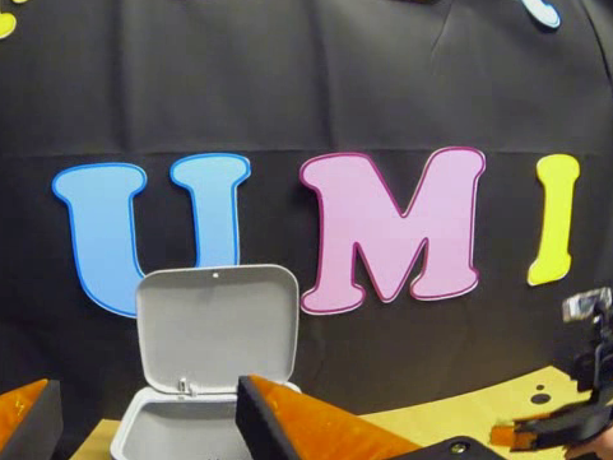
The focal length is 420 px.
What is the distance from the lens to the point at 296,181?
2.244 ft

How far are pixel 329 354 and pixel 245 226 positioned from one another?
0.336 metres

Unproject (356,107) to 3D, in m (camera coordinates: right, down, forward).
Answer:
(0.098, -0.231, 0.682)

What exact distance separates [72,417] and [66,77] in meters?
0.831

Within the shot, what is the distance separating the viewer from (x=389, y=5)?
26.23 inches

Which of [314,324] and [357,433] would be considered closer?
[357,433]

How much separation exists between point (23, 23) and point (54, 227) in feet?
1.486

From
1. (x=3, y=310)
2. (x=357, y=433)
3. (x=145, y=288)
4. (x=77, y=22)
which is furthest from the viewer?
(x=3, y=310)

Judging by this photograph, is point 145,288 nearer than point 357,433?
No

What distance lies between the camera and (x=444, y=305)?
2.566 ft

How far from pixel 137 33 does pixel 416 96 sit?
514 mm

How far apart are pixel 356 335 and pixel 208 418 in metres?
0.346

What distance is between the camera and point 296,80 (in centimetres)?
65.8

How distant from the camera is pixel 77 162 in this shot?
593 millimetres

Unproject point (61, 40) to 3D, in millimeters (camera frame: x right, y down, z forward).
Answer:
(-405, -389, 550)

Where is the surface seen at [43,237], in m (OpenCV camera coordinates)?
(-0.455, 0.023, 0.608)

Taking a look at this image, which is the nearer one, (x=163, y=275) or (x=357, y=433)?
(x=357, y=433)

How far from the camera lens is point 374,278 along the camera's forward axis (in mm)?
738

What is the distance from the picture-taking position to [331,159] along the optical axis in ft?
2.244

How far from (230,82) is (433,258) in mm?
510

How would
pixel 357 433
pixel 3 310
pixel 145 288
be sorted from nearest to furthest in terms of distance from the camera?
1. pixel 357 433
2. pixel 145 288
3. pixel 3 310

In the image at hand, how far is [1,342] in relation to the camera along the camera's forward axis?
25.61 inches

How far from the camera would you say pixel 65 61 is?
55.9 centimetres
